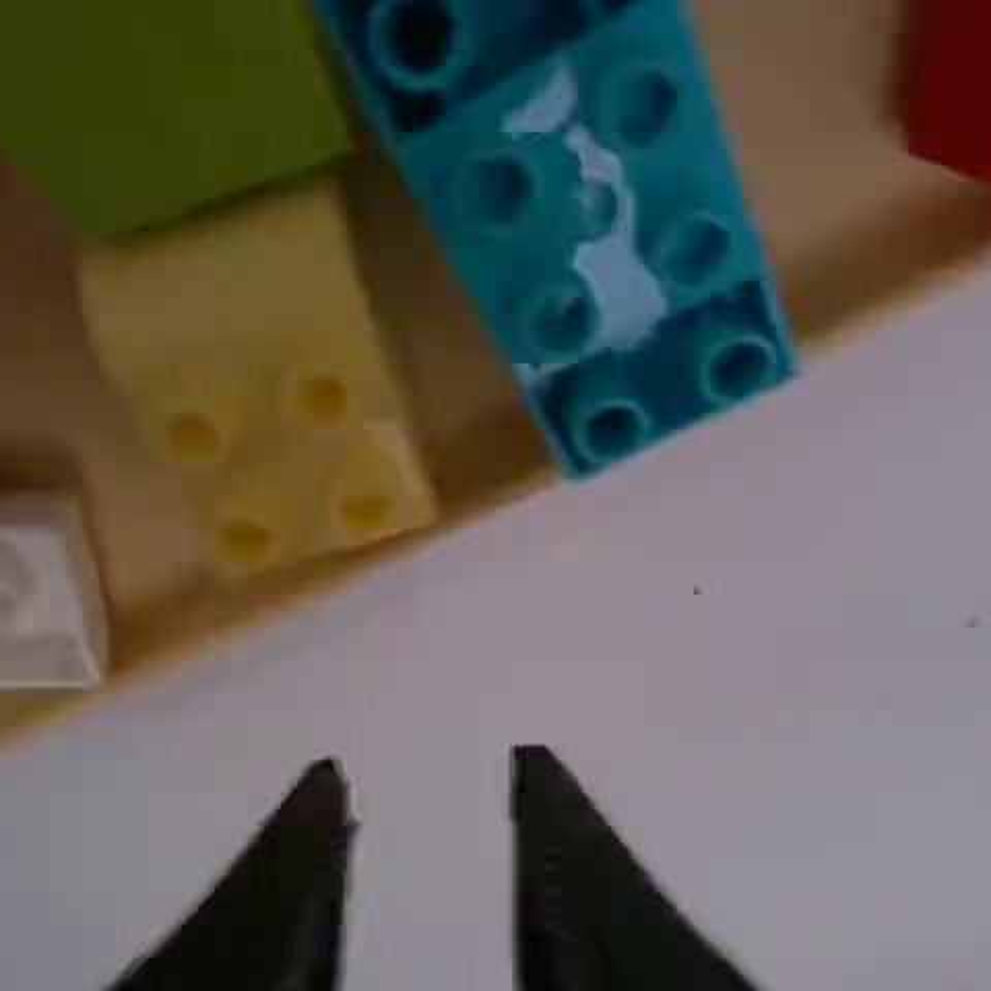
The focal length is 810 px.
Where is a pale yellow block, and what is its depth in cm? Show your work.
Location: (261, 393)
Opposite edges: (200, 222), (309, 556)
Span in the image = sqrt((309 - 200)**2 + (556 - 222)**2) = 351 px
Actual span ~ 4.4 cm
Depth = focal length * actual span / span in the image = 810 * 4.4 / 351 = 10.2 cm
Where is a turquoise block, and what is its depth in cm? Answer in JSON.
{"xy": [579, 226], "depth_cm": 8.8}
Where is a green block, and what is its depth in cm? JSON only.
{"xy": [124, 104], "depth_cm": 7.6}
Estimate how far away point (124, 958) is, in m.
0.206
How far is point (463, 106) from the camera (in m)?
0.080
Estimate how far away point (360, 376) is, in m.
0.098
